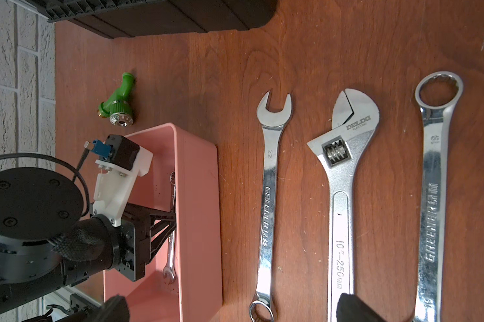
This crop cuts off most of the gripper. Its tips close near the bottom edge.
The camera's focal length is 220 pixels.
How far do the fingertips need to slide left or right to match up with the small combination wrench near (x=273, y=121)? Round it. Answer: 4 centimetres right
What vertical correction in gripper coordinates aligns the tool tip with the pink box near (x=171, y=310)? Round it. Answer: 20 centimetres down
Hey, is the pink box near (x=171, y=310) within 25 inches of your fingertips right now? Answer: yes
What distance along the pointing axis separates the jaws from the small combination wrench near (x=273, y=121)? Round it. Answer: 19 centimetres
